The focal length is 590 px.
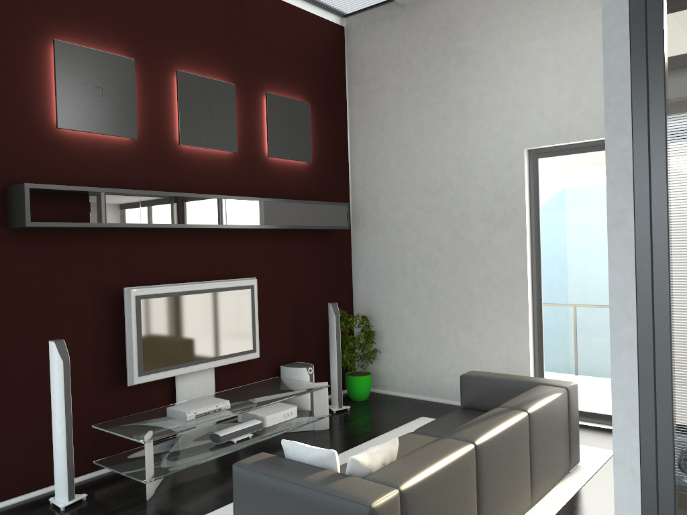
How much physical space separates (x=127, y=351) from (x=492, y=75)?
4.44 metres

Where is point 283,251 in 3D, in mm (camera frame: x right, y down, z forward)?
(-654, -69, 6479)

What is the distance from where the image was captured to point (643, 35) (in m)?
1.14

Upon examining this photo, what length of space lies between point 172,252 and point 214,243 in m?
0.49

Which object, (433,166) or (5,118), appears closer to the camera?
(5,118)

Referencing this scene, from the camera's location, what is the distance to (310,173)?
684 centimetres

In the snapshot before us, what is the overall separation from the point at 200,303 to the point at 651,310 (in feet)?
15.2

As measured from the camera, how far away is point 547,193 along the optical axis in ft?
19.5

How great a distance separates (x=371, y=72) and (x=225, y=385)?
3993 mm

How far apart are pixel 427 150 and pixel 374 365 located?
2633 millimetres

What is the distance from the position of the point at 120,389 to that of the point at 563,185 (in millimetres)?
4496

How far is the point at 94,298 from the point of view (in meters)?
4.80

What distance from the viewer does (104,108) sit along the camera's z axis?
4.83m

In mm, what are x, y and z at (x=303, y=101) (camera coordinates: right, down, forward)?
(-449, -1753, 6686)

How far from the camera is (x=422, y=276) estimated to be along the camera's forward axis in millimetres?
6773

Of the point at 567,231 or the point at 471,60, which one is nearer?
the point at 567,231

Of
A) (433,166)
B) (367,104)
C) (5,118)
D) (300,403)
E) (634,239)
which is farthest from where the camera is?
(367,104)

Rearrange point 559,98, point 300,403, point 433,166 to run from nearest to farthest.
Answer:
1. point 559,98
2. point 300,403
3. point 433,166

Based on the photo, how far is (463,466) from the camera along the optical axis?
124 inches

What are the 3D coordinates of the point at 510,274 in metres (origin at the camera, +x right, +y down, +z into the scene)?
(1.72, 0.18, 6.10)

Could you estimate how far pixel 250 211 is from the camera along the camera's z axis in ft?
18.7

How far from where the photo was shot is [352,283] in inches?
292
